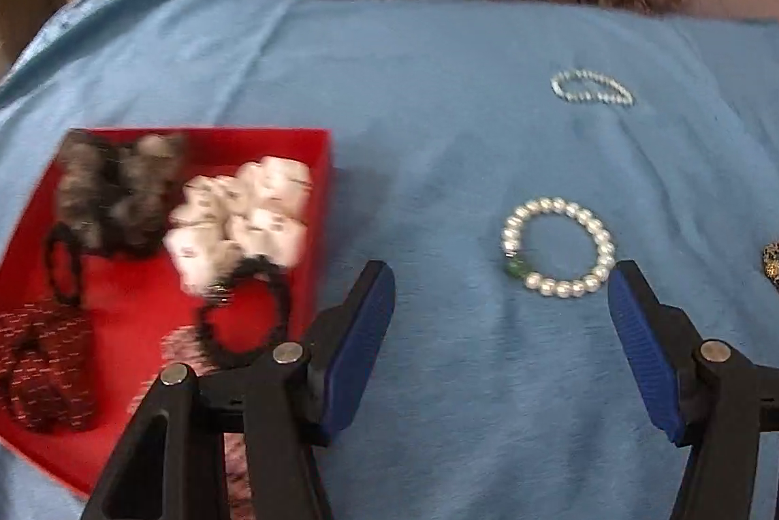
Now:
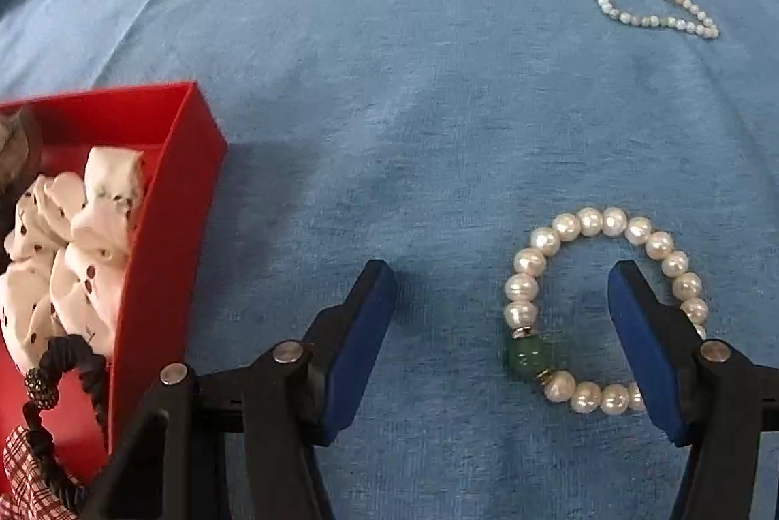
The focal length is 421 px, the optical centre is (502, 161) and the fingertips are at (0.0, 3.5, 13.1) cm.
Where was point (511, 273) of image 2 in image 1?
[504, 227]
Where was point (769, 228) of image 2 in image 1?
[661, 213]
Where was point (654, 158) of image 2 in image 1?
[585, 176]
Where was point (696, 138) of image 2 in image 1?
[613, 165]
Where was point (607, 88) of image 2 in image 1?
[558, 138]
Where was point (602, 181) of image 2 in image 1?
[553, 187]
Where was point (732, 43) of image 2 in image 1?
[644, 106]
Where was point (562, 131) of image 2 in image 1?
[531, 162]
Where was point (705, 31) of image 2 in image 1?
[623, 100]
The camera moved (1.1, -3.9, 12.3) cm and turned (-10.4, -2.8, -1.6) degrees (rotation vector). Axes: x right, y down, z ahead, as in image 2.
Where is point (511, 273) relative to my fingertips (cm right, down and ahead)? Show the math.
Same point in image 1: (504, 227)
Lens distortion: small
Corrected for the turn = (504, 227) rotated by (10.4, 2.8, 1.6) degrees = (524, 150)
Disparity in y = 150 - 273 = -123 px
Pixels from centre = 150 - 161 = -11 px
Depth = (focal length * move down - pixels from centre * move ahead) / disparity = (421 * (-3.9) - (-11) * 12.3) / (-123) = (-1641.9 - (-135.3)) / (-123) = -1506.6 / (-123) = 12.2 cm
Right of the camera = (x - centre x) * depth / focal length = (511 - 502) * 12.2 / 421 = 0.3 cm
Down from the camera = (y - centre y) * depth / focal length = (273 - 161) * 12.2 / 421 = 3.2 cm
From the fingertips = (right, down, depth) - fingertips = (0.3, 3.2, 12.2) - (0.0, 3.5, 13.1) = (0.3, -0.3, -0.9) cm
Is that point where the fingertips would close? yes
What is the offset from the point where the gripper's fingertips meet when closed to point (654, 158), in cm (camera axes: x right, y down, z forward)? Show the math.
Same point in image 1: (585, 176)
Lens distortion: small
Corrected for the turn = (585, 176) rotated by (10.4, 2.8, 1.6) degrees = (608, 102)
Disparity in y = 102 - 158 = -56 px
Pixels from centre = 102 - 161 = -59 px
Depth = (focal length * move down - pixels from centre * move ahead) / disparity = (421 * (-3.9) - (-59) * 12.3) / (-56) = (-1641.9 - (-725.7)) / (-56) = -916.2 / (-56) = 16.4 cm
Right of the camera ~ 6.1 cm
Down from the camera ~ -0.1 cm
From the fingertips = (right, down, depth) - fingertips = (6.1, -0.1, 16.4) - (0.0, 3.5, 13.1) = (6.1, -3.6, 3.3) cm
Is that point where the fingertips would close? no
